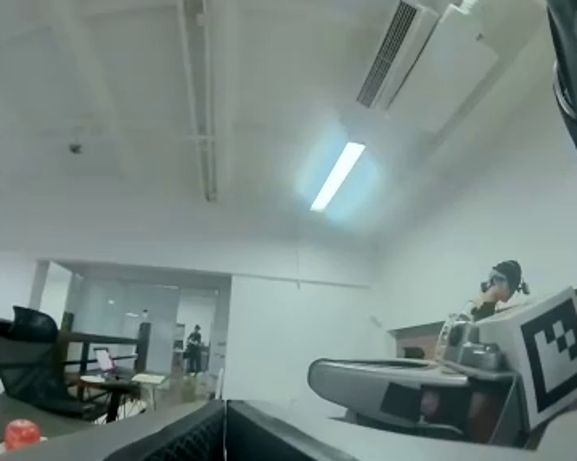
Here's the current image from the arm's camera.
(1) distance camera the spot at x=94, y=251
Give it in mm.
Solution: 2926mm.
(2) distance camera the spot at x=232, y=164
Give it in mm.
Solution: 3346mm.
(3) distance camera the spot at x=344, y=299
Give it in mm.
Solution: 3786mm.
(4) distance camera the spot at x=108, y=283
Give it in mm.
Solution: 4237mm.
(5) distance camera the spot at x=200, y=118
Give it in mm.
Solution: 2553mm.
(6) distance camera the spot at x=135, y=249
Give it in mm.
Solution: 3138mm.
